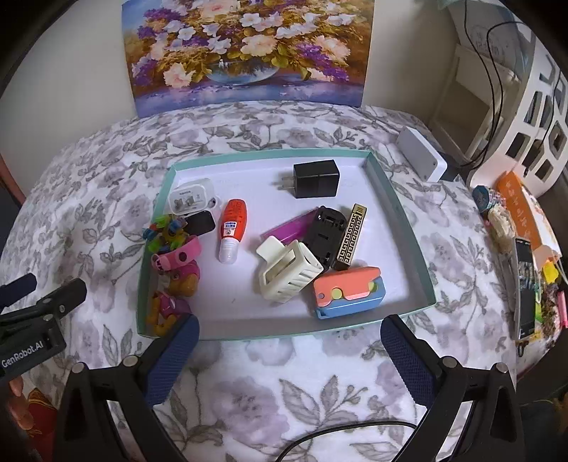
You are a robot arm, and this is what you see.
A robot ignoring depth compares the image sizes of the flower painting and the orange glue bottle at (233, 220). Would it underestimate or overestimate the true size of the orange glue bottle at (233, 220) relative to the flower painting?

Overestimate

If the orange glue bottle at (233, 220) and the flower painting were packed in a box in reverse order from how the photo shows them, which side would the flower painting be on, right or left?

Left

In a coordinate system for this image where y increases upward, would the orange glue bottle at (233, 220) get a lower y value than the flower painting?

Yes

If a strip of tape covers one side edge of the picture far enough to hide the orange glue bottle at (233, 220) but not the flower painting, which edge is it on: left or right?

Left

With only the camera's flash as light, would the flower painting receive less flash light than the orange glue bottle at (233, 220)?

Yes

